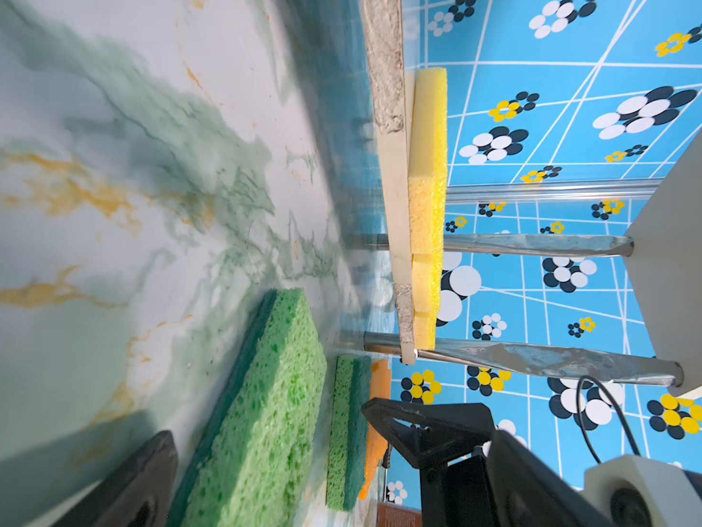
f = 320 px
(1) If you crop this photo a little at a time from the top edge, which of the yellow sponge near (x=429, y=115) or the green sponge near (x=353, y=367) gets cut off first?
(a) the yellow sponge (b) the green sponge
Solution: (a) the yellow sponge
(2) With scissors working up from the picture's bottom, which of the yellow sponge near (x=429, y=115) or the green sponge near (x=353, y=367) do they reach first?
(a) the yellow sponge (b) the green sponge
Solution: (b) the green sponge
